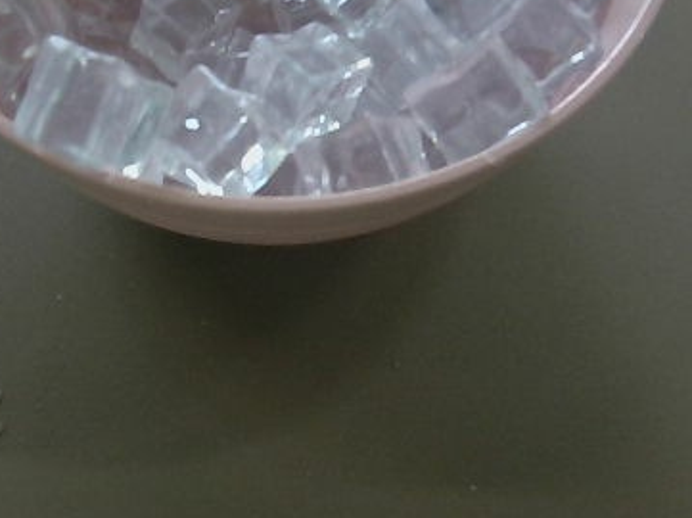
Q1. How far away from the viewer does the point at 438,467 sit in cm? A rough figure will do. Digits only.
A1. 25

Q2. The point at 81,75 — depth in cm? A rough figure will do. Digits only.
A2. 19

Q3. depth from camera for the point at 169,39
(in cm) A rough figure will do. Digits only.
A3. 24

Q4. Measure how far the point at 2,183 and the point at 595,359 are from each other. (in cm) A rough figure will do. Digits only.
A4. 19

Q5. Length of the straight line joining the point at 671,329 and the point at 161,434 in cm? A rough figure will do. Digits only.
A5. 15

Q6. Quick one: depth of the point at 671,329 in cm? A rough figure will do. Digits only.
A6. 27

